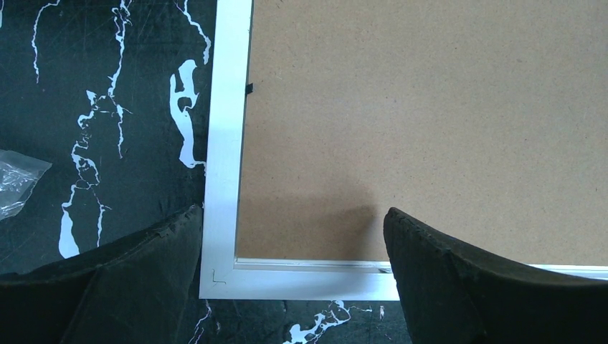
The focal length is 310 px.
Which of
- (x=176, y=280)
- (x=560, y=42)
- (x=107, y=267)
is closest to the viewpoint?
(x=107, y=267)

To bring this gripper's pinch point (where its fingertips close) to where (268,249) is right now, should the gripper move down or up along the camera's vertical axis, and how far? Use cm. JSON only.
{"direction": "down", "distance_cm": 2.1}

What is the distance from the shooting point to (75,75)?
0.142 meters

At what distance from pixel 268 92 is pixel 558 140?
0.530ft

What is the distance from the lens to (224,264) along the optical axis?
15.6 cm

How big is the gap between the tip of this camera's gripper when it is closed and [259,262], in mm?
35

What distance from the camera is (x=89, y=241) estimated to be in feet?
0.490

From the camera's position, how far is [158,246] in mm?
99

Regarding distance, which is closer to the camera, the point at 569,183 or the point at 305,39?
the point at 305,39

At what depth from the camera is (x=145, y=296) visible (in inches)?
3.60

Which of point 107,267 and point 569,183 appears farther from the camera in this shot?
point 569,183

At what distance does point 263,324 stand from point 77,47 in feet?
0.540

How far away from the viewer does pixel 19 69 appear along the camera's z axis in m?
0.138

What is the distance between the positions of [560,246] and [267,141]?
17.9 cm

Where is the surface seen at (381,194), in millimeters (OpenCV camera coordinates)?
(43, 10, 161)

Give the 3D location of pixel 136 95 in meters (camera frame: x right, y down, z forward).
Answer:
(-0.077, -0.038, 0.147)

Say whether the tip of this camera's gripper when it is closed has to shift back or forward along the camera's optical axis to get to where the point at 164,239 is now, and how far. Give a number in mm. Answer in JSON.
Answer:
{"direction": "back", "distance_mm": 46}

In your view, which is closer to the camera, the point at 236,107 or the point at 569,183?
the point at 236,107

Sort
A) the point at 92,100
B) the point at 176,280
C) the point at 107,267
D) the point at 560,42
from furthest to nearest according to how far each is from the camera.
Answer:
the point at 560,42, the point at 92,100, the point at 176,280, the point at 107,267

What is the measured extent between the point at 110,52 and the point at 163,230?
0.094 m

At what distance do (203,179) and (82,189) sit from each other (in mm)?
57

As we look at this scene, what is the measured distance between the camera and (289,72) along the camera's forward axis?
0.151 m

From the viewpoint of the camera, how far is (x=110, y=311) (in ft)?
0.244

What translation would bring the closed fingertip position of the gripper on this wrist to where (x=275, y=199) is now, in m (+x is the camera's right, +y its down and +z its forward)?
(-0.009, -0.005, 0.010)

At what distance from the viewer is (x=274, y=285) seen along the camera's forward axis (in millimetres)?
162

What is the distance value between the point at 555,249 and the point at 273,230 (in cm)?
16.4

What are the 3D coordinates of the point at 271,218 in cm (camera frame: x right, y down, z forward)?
(-1.4, 2.3, 16.0)
